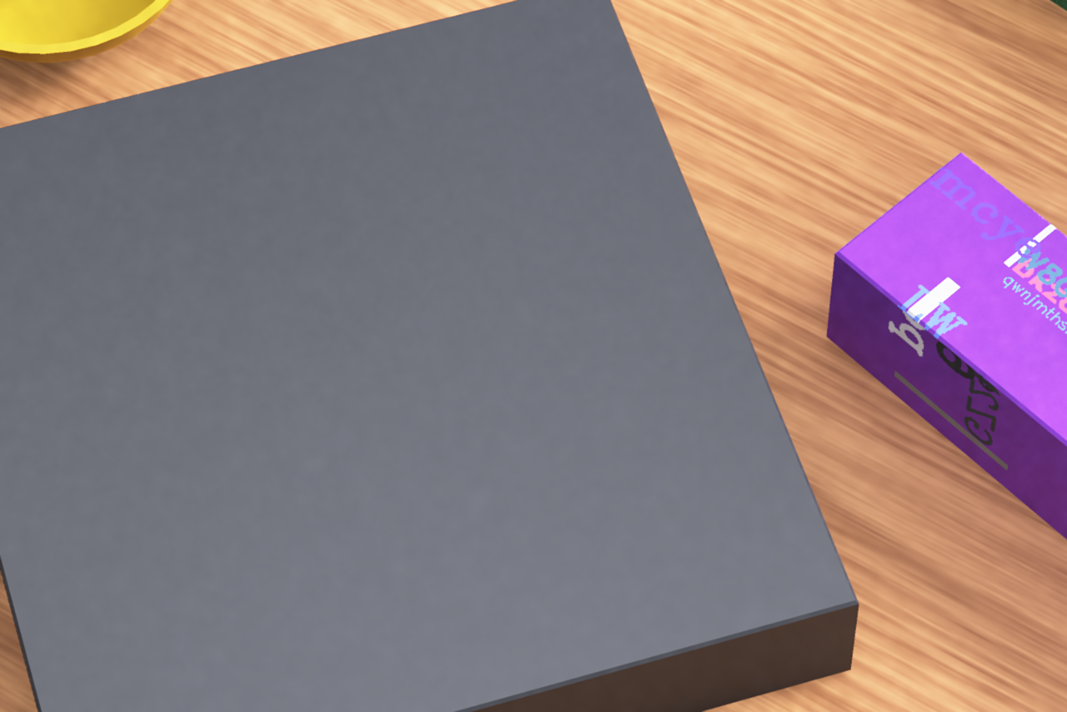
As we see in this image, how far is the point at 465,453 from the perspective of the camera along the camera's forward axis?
89.4 centimetres

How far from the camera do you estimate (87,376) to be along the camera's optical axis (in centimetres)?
90.8

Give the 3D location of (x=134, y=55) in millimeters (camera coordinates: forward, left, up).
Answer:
(1006, 108, 81)

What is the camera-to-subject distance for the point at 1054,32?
1.007 metres

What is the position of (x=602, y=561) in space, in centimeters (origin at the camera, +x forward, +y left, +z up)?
(87.7, -1.6, -4.9)

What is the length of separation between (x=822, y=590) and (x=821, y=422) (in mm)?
76

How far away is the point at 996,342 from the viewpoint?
905 millimetres

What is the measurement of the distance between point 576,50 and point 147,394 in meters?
0.149

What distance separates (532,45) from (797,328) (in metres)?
0.101

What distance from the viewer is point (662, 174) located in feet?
3.083

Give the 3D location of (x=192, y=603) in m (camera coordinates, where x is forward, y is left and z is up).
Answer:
(0.872, 0.080, -0.058)

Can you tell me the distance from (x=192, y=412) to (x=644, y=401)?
0.110 metres

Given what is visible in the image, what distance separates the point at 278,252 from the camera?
0.928 meters

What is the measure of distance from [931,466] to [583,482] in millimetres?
97

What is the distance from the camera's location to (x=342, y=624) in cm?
86.9

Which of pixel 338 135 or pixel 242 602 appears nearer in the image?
pixel 242 602

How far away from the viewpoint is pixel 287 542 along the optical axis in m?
0.881

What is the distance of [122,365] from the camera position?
0.909m

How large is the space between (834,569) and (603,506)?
57 mm
